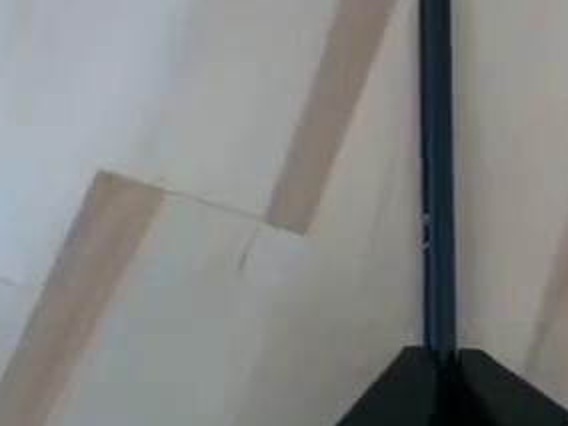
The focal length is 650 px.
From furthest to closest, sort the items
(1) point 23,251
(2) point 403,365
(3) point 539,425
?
1. (1) point 23,251
2. (2) point 403,365
3. (3) point 539,425

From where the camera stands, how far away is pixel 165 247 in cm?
11.1

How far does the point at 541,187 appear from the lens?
0.101 metres

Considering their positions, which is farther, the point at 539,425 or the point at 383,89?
the point at 383,89

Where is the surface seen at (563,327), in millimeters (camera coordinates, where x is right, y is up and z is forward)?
(43, -17, 94)

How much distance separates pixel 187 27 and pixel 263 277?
4.7 cm

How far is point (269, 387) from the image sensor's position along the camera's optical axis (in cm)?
10.1

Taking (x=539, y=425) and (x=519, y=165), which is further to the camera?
(x=519, y=165)

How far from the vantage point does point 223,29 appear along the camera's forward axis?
11.9 cm

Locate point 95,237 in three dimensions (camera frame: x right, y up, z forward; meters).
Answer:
(-0.031, -0.004, 0.114)

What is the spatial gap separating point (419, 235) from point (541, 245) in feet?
0.064

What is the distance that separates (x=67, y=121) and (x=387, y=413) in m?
0.077

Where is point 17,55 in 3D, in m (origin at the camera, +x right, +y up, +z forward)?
(-0.046, 0.028, 0.126)

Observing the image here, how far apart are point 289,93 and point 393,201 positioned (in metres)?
0.026

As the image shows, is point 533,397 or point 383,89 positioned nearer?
point 533,397

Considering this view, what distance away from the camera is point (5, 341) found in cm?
11.2

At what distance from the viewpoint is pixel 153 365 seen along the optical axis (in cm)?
10.6

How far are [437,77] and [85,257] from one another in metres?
0.065

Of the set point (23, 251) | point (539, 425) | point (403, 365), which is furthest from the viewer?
point (23, 251)

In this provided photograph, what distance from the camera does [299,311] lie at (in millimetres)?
104

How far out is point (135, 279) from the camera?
0.110 metres

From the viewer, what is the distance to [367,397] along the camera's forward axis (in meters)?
0.082
